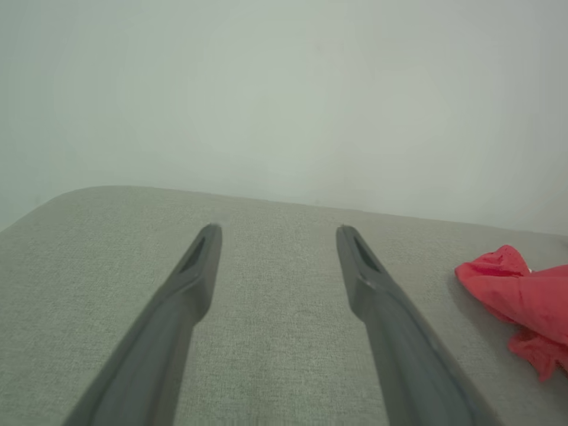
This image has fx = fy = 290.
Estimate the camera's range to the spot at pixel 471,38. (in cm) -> about 55.5cm
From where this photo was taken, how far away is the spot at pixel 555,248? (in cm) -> about 46.5cm
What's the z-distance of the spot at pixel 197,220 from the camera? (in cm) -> about 37.5cm
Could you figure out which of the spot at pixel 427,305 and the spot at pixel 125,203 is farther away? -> the spot at pixel 125,203
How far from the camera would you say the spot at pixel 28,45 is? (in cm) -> about 50.4cm
